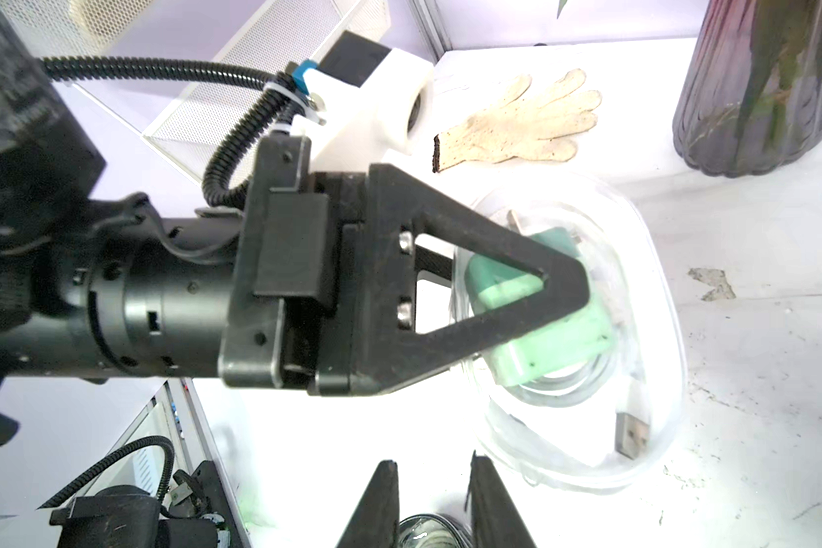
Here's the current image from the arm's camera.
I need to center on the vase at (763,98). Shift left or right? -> right
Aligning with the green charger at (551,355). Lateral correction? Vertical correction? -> 1.6 inches right, 0.6 inches up
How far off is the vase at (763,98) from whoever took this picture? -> 9.7 inches
